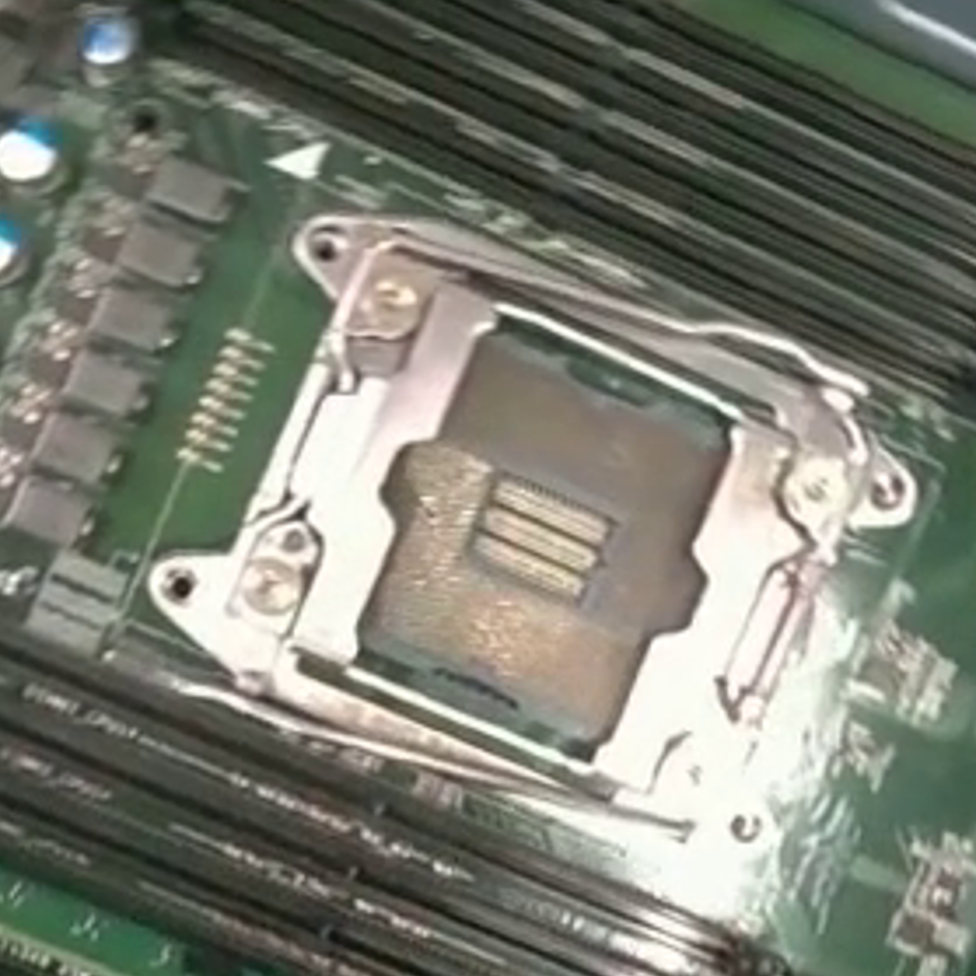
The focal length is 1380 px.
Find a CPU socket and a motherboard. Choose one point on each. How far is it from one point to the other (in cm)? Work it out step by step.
CPU socket: at (554, 505), depth ≈ 21.0 cm
Motherboard: at (246, 435), depth ≈ 21.0 cm
Gap in the image plane ≈ 4.8 cm
Depth gap = 21.0 − 21.0 = 0.0 cm
Distance = √(gap in the image plane² + depth gap²) = √(4.8² + 0.0²) = 4.8 cm
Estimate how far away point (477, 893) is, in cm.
21.1
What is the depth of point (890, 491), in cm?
21.5
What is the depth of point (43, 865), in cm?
20.6
